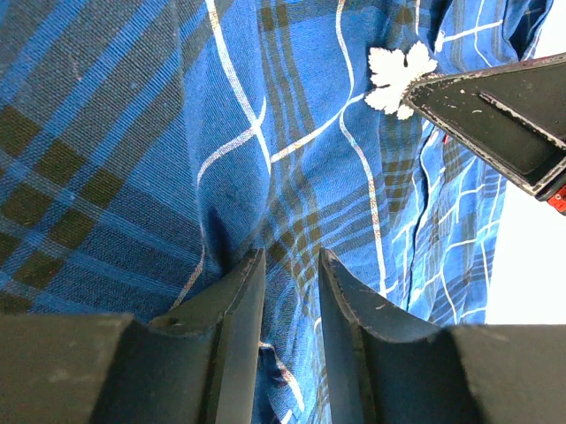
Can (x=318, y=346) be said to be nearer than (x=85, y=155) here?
No

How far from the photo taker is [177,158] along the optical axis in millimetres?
81

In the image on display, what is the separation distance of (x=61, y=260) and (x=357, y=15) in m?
0.161

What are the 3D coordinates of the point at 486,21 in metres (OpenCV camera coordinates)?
(0.185, -0.177, 0.316)

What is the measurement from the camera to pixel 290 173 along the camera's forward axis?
0.478 feet

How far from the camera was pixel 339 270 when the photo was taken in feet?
0.368

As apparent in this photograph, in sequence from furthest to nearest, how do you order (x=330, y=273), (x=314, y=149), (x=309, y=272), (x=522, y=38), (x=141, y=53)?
(x=522, y=38) > (x=309, y=272) > (x=314, y=149) > (x=330, y=273) > (x=141, y=53)

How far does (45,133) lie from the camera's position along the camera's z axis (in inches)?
2.48

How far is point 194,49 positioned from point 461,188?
384 mm

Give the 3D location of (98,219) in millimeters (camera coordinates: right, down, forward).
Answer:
(-40, 1, 73)

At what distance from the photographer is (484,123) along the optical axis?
0.555 feet

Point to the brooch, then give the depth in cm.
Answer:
(398, 75), 18.7 cm

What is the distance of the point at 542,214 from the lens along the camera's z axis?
53.8cm

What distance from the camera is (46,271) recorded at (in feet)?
0.234

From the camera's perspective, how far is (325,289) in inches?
4.22

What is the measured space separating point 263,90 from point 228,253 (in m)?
0.058

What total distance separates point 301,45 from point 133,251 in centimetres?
10.7

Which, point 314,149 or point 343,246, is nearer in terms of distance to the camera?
point 314,149
